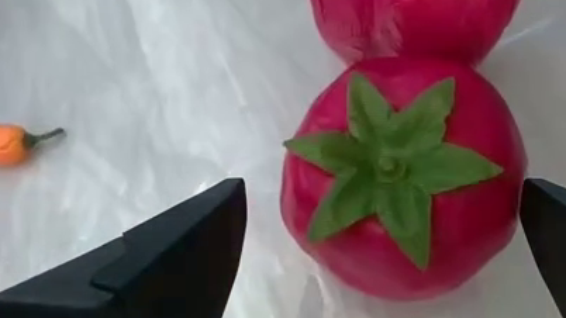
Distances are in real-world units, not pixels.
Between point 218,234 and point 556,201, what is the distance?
7.0cm

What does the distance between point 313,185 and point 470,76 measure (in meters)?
0.049

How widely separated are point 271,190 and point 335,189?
0.227 ft

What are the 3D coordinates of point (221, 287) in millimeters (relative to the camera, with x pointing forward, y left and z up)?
(95, 12, -26)

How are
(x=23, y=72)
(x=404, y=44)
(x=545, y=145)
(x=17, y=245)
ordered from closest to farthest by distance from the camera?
(x=404, y=44) → (x=545, y=145) → (x=17, y=245) → (x=23, y=72)

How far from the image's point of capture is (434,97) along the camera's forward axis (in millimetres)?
104

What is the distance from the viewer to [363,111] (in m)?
0.110

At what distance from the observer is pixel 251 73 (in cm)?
19.7

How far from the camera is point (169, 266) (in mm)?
74

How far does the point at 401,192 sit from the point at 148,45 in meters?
0.157

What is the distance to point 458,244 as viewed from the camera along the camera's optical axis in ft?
0.327

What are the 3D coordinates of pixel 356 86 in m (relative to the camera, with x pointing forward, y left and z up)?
(0.113, -0.019, 0.018)

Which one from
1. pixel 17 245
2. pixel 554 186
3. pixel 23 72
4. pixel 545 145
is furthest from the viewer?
pixel 23 72

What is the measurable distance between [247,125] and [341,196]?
0.089 m

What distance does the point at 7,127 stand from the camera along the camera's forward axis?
0.647ft

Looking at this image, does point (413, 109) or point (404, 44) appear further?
point (404, 44)

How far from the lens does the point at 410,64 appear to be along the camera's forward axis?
0.117m

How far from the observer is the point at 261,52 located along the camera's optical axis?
0.201 metres

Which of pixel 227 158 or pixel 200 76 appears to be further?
pixel 200 76

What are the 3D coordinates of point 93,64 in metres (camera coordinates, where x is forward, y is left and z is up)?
(0.217, 0.085, 0.044)

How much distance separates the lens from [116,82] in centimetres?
21.0

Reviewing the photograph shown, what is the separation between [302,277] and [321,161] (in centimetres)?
6.1

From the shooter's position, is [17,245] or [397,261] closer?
[397,261]
